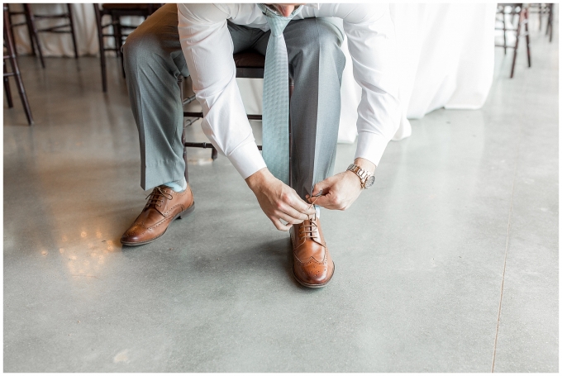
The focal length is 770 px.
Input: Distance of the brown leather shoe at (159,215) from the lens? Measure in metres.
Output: 2.732 m.
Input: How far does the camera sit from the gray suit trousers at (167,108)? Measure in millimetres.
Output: Close to 2639 mm.
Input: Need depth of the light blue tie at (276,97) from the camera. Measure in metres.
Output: About 2.458 m from the camera.
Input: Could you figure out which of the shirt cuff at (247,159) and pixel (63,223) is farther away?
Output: Pixel (63,223) is the more distant one.
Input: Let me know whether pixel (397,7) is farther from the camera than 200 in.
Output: no
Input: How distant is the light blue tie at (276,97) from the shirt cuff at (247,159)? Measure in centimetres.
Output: Straight line: 25.2 cm.
